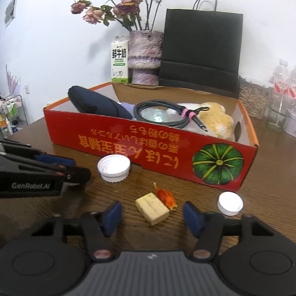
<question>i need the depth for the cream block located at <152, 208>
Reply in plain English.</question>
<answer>The cream block located at <152, 208> is at a depth of 0.159 m.</answer>
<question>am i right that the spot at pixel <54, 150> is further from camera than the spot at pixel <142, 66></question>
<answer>No.</answer>
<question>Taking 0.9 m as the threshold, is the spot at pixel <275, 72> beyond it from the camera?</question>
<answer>No.</answer>
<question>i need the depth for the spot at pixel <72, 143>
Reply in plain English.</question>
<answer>The distance between the lens and the spot at pixel <72, 143> is 0.261 m.</answer>
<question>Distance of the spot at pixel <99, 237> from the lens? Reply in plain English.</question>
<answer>The depth of the spot at pixel <99, 237> is 0.065 m.</answer>
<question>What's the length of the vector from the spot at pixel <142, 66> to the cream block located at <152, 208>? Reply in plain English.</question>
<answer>The distance of the spot at pixel <142, 66> from the cream block located at <152, 208> is about 0.518 m.</answer>
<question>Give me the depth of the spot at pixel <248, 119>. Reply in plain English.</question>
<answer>The range from the camera to the spot at pixel <248, 119> is 0.219 m.</answer>
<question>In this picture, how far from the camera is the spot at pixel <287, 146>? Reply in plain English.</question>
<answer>The spot at pixel <287, 146> appears at a camera distance of 0.311 m.</answer>
